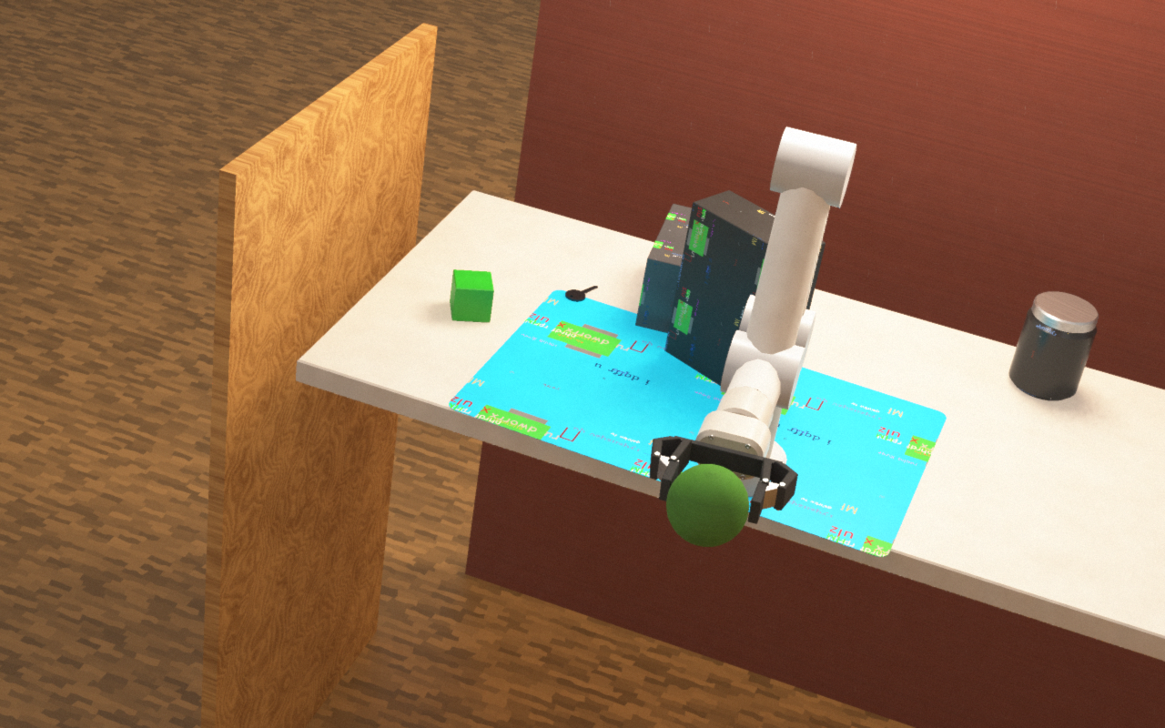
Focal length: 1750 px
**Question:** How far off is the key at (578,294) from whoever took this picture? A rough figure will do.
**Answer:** 2.1 m.

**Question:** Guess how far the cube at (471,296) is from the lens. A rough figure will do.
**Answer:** 2.0 m.

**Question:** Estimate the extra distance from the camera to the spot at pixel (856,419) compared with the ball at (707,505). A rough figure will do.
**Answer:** 0.5 m.

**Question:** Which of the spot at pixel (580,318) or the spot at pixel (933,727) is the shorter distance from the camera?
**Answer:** The spot at pixel (580,318).

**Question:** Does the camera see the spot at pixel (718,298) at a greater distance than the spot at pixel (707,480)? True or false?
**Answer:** True.

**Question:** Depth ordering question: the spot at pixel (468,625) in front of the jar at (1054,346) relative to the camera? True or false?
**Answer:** False.

